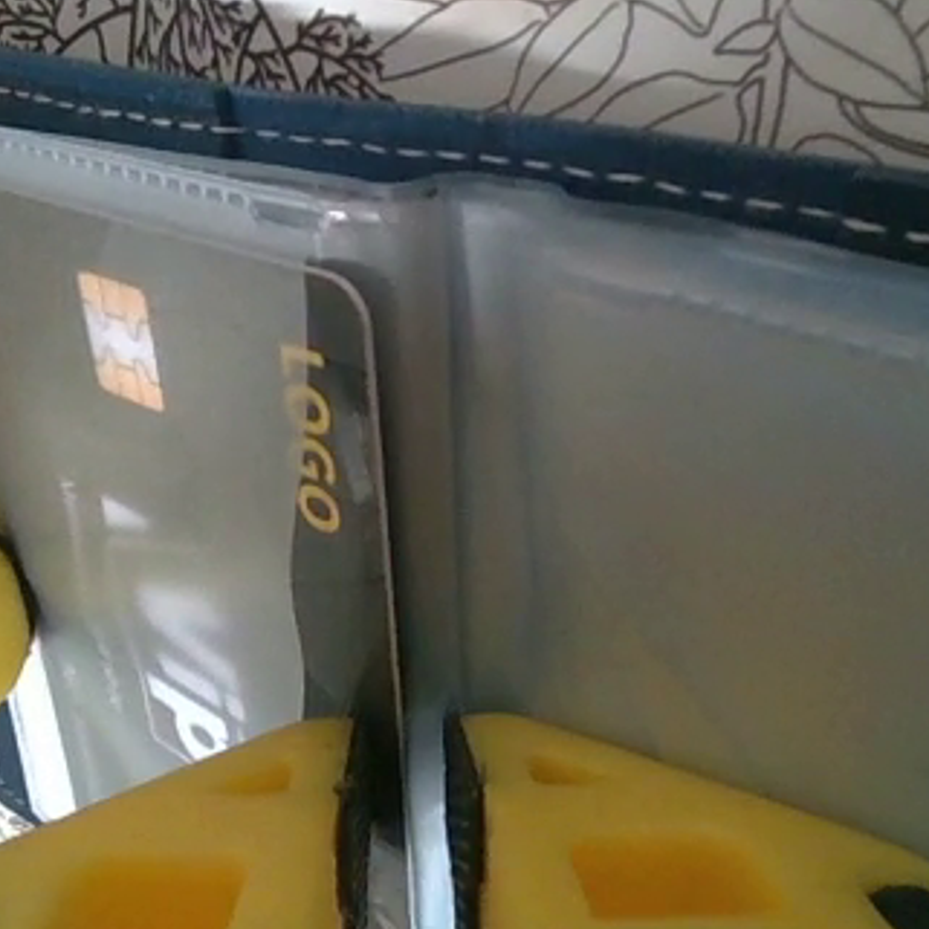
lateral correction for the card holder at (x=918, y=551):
Right
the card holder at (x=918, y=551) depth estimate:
64 mm
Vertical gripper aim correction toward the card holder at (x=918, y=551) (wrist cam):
Up
